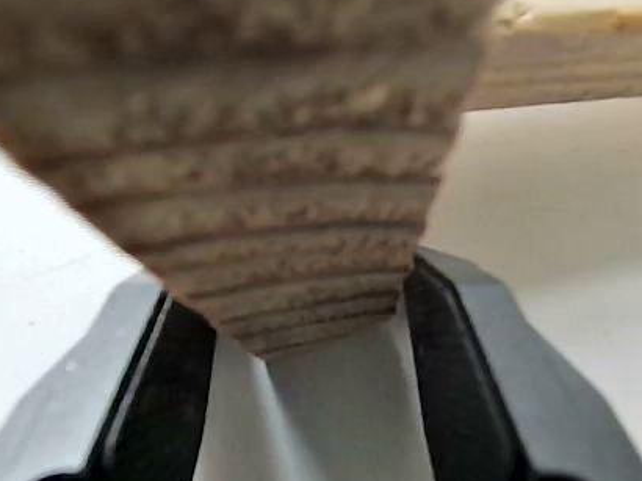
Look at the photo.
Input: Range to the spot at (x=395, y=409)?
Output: 9.1 cm
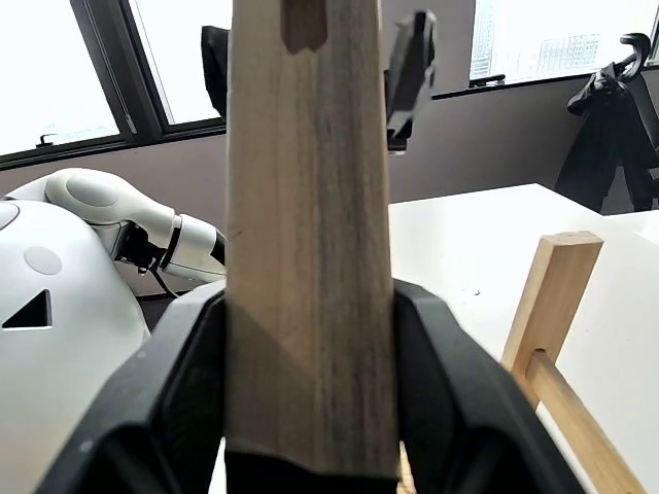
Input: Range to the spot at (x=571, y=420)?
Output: 21.1 cm
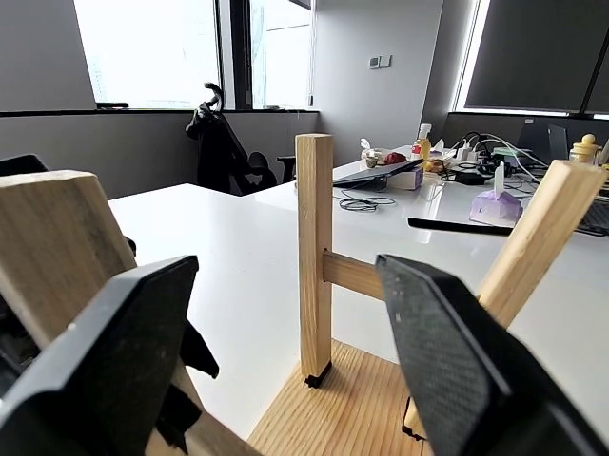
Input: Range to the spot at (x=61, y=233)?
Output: 9.4 cm
